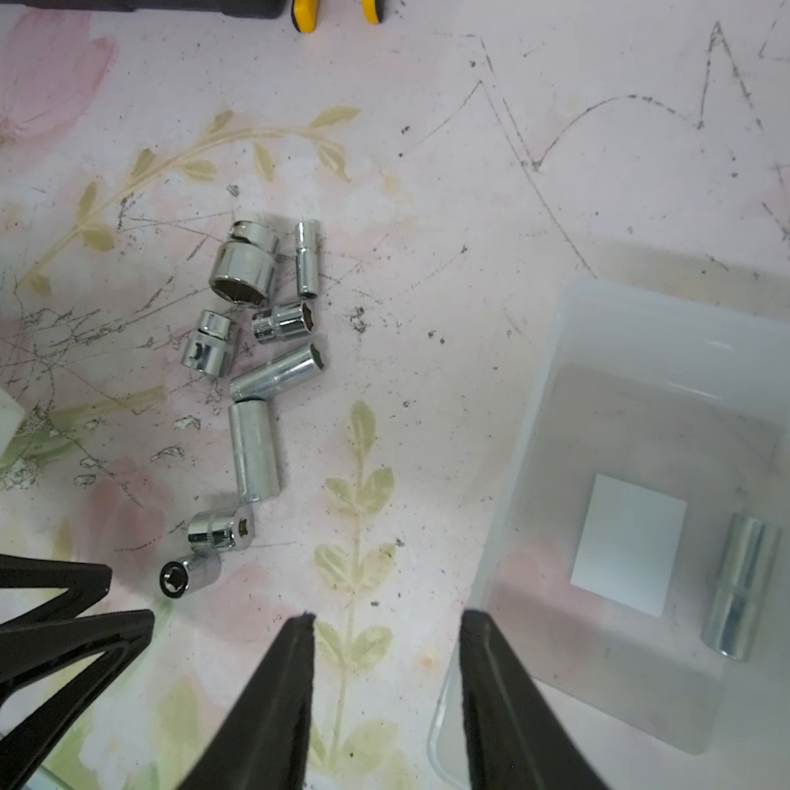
- Compute the left/right, up/down and forward/back components of the move to the short chrome steel socket at 285,322, in the hand frame.
- 5.1 cm to the left, 1.5 cm up, 15.1 cm forward.
- distance from fingertips to the slim chrome socket at 298,366?
- 14.5 cm.
